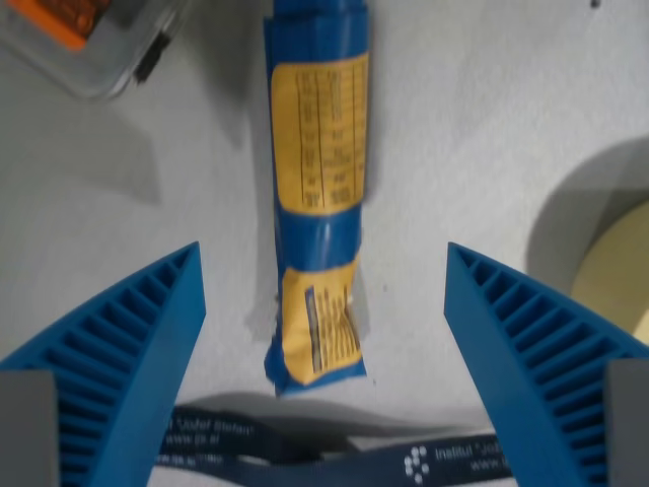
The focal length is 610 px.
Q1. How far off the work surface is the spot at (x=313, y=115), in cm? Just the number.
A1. 3.6

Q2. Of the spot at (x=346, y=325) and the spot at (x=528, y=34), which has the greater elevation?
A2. spot at (x=346, y=325)

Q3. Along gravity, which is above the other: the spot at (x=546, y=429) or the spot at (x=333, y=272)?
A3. spot at (x=546, y=429)

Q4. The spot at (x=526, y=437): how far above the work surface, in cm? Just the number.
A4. 14.4

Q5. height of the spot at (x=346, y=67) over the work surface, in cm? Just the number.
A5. 3.7

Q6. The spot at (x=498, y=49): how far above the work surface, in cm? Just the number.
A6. 0.0

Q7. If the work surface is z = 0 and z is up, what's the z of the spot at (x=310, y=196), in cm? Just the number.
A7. 3.5

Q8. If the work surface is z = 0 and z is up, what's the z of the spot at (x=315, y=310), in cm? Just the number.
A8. 3.4

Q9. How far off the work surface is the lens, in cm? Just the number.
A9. 23.1

